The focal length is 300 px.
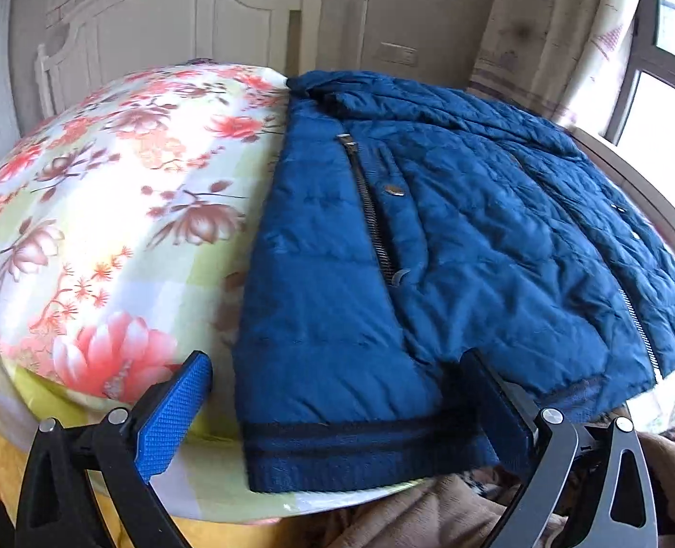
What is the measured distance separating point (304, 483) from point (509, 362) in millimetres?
91

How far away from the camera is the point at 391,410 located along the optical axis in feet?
0.292

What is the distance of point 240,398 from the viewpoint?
0.089 m

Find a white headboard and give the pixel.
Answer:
(180, 18)

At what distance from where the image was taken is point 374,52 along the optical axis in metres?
0.976

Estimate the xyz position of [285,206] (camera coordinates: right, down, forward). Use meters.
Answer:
(-0.029, -0.038, 0.160)

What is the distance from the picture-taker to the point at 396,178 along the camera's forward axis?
20.2 cm

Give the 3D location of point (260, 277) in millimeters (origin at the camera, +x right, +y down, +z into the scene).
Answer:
(-33, 1, 124)

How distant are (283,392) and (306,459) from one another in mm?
23

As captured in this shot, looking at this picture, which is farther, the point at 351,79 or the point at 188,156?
the point at 351,79

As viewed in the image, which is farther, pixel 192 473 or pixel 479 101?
pixel 479 101

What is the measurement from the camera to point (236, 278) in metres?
0.149

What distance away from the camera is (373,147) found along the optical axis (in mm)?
238

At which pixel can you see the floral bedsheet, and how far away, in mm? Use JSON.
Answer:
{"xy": [94, 224], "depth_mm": 143}

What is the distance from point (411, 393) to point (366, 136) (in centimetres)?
23.3

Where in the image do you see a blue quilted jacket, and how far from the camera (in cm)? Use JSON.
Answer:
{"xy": [454, 253], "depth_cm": 14.6}

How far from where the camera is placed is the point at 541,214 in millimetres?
187

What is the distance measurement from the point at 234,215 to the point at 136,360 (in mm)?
112

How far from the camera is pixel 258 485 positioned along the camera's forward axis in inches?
2.86
